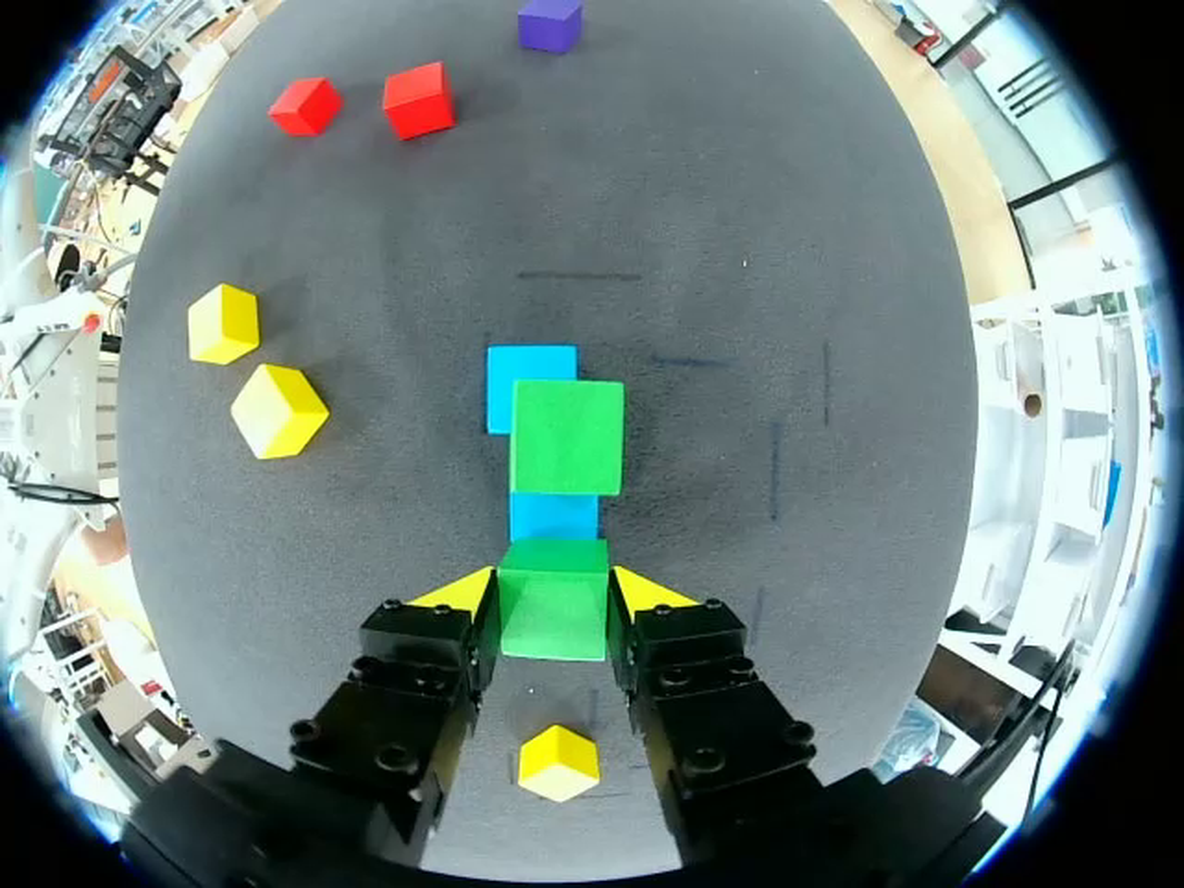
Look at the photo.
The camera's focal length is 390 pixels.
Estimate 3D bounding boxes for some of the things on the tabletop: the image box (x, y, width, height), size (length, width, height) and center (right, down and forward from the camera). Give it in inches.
1. yellow cube: [231, 364, 98, 95]; [1.5, 1.4, 1.2]; [-5.2, -0.5, 5.2] in

